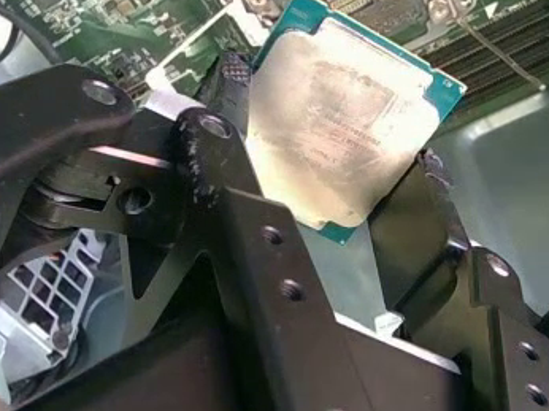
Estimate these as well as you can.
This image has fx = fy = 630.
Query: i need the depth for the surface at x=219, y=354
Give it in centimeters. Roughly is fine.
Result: It's roughly 8 centimeters from the lens.
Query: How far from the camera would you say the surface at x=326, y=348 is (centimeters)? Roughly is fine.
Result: It's 7 centimeters away.
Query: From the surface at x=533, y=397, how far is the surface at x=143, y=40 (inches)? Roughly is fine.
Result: Around 10 inches, point to point.
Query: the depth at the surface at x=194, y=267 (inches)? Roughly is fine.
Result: About 4 inches.
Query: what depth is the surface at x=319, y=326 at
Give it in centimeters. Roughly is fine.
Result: The surface at x=319, y=326 sits about 8 centimeters away.
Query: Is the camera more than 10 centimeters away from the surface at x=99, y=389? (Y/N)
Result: N
